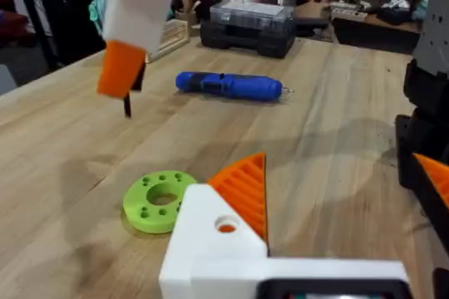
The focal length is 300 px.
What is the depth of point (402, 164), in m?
0.448
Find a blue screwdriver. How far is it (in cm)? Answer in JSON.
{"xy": [259, 88], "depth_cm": 56.8}
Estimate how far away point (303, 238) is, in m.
0.344
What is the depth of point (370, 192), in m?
0.413
